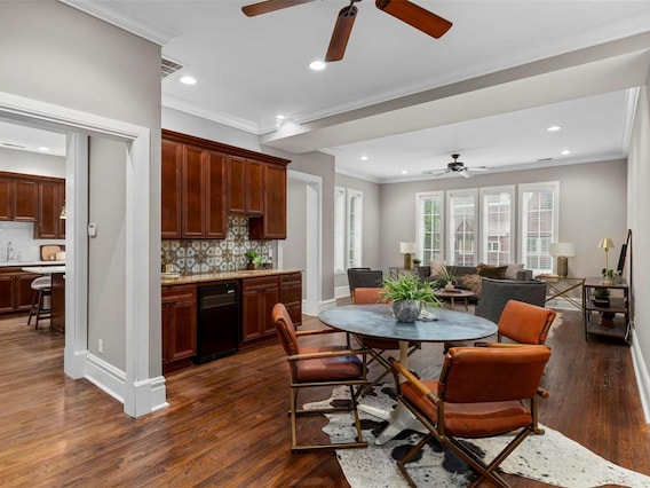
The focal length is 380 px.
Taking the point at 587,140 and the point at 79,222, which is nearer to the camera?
the point at 79,222

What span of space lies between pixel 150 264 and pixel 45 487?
1.52 metres

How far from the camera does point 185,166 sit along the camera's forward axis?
171 inches

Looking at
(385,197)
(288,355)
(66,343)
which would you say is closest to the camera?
(288,355)

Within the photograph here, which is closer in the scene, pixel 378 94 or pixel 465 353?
pixel 465 353

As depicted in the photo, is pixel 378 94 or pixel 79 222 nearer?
pixel 79 222

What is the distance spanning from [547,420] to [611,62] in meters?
2.89

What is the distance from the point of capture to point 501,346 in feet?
7.33

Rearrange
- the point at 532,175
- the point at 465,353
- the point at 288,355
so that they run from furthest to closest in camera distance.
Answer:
the point at 532,175, the point at 288,355, the point at 465,353

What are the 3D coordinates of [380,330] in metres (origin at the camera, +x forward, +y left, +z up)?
(2.55, -0.37, -0.58)

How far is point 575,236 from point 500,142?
114 inches

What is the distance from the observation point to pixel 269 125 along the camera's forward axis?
5.33 m

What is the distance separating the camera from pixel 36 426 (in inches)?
107

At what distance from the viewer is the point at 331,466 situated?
2298 millimetres

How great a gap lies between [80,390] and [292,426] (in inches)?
85.6

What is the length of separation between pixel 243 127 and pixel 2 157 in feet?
16.4

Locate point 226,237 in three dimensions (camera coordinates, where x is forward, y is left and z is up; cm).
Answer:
(514, 136, 9)

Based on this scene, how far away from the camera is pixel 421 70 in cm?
371

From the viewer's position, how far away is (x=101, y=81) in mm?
2662

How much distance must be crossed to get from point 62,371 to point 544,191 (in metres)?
8.86

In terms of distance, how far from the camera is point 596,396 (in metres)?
3.42

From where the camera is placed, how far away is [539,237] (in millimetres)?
8231

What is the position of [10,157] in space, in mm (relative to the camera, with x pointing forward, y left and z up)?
(6859, 5865, 1612)
